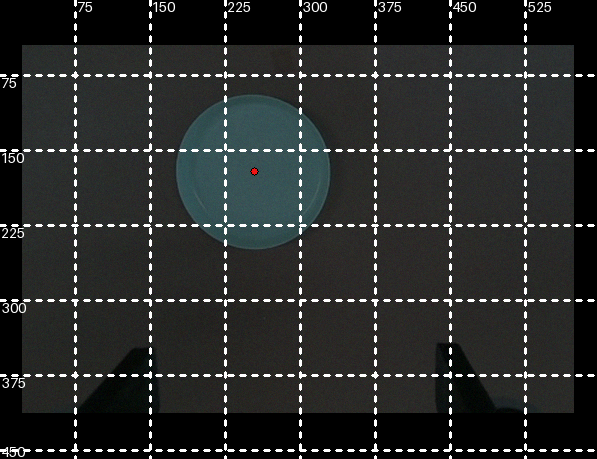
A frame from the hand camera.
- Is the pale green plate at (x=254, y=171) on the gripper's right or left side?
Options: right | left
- left
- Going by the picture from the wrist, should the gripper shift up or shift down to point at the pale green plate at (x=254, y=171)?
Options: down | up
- up
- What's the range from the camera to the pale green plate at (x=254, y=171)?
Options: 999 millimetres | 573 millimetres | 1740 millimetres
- 573 millimetres
